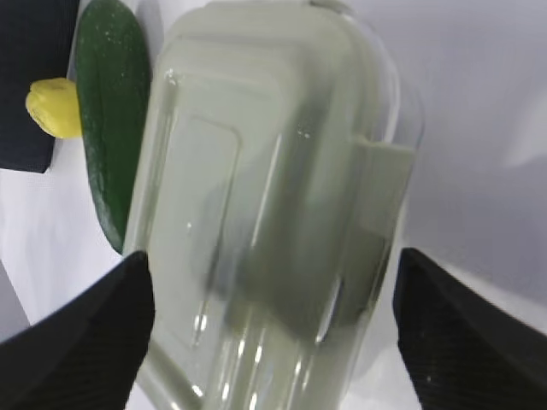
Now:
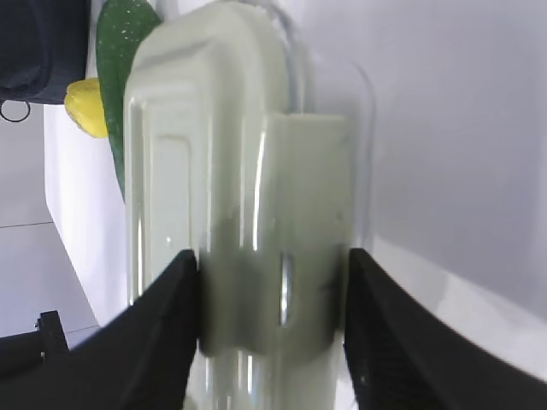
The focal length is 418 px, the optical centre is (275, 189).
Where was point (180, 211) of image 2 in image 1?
[201, 189]
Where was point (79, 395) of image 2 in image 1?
on the gripper
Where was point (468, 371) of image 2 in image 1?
on the gripper
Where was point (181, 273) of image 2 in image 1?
on the gripper
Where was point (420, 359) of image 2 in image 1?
on the gripper
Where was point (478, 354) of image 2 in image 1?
on the gripper
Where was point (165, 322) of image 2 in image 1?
on the gripper
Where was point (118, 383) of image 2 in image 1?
on the gripper
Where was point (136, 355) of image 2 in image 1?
on the gripper
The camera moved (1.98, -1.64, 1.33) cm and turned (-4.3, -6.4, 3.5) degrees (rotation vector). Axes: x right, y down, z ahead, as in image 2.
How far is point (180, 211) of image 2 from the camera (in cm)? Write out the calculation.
Same point in image 1: (201, 189)
Lens distortion: small
With the camera's turn undone = (201, 189) rotated by (4.3, 6.4, -3.5) degrees = (247, 161)
Disparity in x = 247 - 180 = 67 px
Pixels from centre = 247 - 275 = -28 px
Depth = (focal length × move right - pixels from centre × move ahead) / disparity = (418 × 1.98 - (-28) × 1.33) / 67 = (827.64 - (-37.24)) / 67 = 864.88 / 67 = 12.9 cm
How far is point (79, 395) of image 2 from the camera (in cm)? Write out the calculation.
Same point in image 1: it moves with the camera, so can't triangulate
Depth by eye ≈ 5.9 cm
